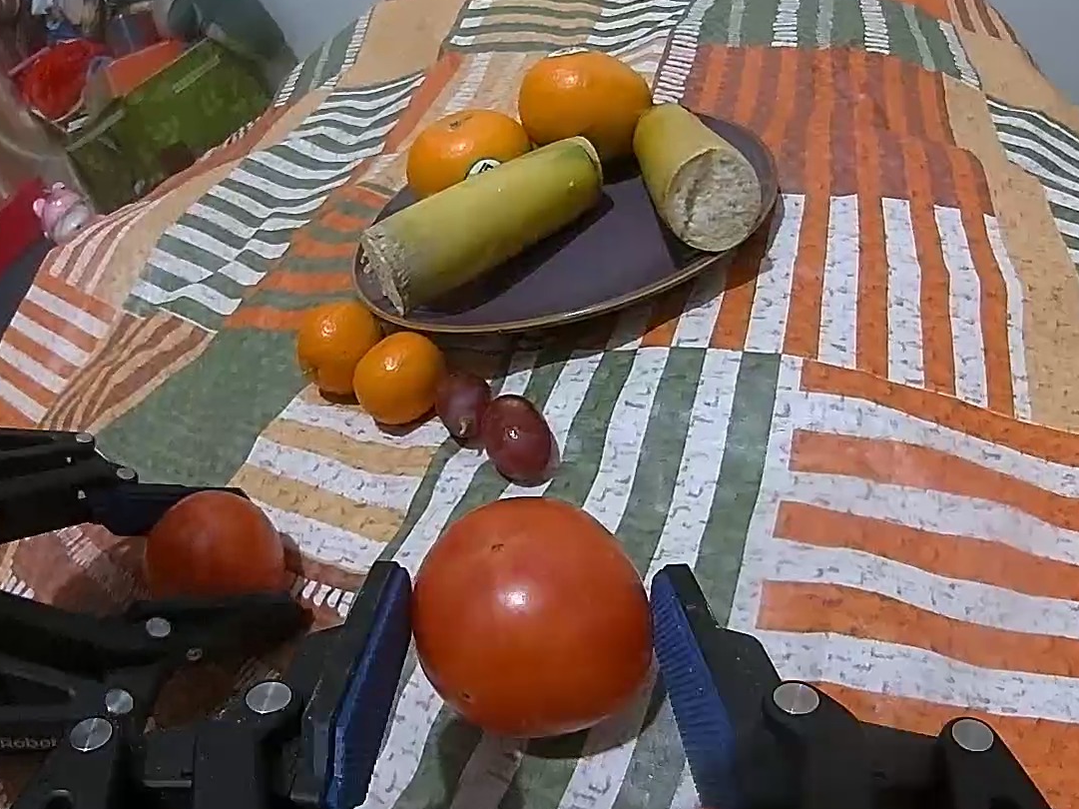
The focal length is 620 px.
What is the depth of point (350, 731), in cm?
7.5
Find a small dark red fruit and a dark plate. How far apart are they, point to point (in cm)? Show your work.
Small dark red fruit: at (519, 438), depth ≈ 18.0 cm
Dark plate: at (613, 258), depth ≈ 24.0 cm
Difference in the image plane ≈ 8.1 cm
Depth difference = 24.0 - 18.0 = 6.0 cm
Distance = √(difference in the image plane² + depth difference²) = √(8.1² + 6.0²) = 10.1 cm
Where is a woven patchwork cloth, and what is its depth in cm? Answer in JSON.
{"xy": [940, 438], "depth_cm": 15.3}
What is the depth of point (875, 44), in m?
0.299
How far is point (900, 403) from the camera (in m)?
0.162
